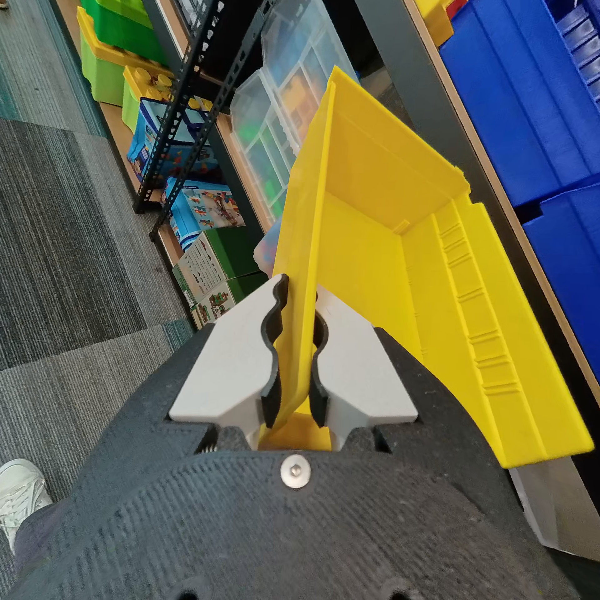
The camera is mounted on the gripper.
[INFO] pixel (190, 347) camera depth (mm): 84
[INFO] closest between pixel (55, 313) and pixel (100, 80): pixel (55, 313)
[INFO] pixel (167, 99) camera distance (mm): 1048
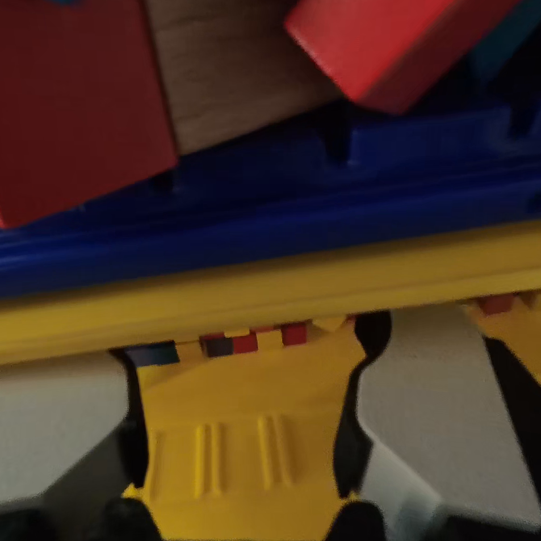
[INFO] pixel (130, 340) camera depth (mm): 77
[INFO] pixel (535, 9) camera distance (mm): 80
